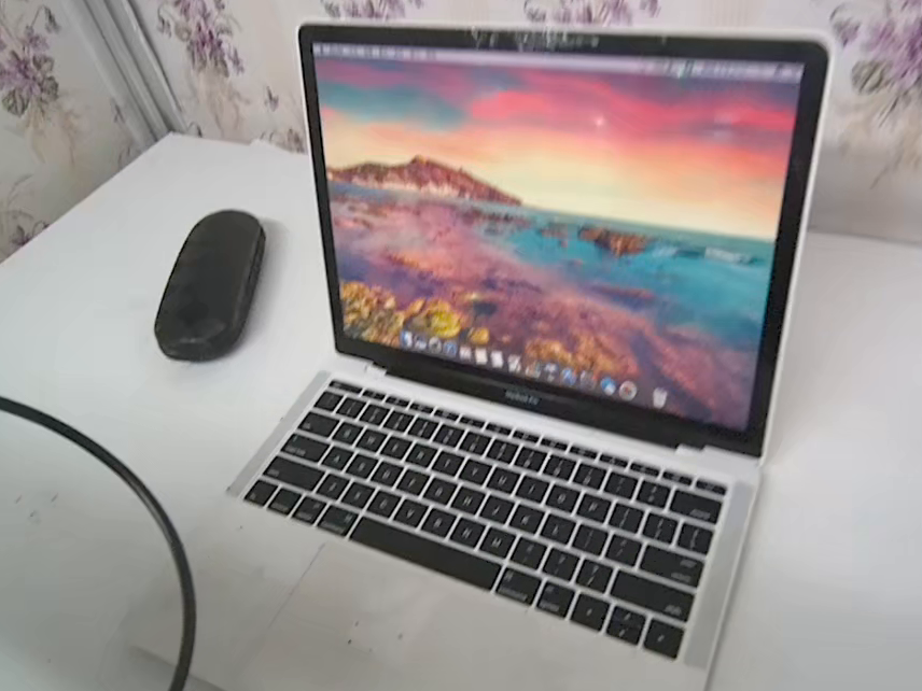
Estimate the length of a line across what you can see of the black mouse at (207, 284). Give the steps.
True size ≈ 7.0 cm
Opposite edges: (170, 274), (252, 297)
Apparent size = √((252 − 170)² + (297 − 274)²) = 85 px
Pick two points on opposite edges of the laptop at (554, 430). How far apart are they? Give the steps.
True size ≈ 30.5 cm
Opposite edges: (310, 380), (761, 473)
Apparent size = √((761 − 310)² + (473 − 380)²) = 460 px
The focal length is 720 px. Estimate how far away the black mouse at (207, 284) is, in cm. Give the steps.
Depth = focal length × true size ÷ apparent size = 720 × 7.0 ÷ 85 = 59.3 cm
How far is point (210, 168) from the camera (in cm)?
76.2
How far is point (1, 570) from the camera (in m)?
0.452
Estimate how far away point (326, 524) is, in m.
0.430
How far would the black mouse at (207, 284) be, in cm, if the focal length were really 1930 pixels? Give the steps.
Depth = focal length × true size ÷ apparent size = 1930 × 7.0 ÷ 85 = 158.9 cm
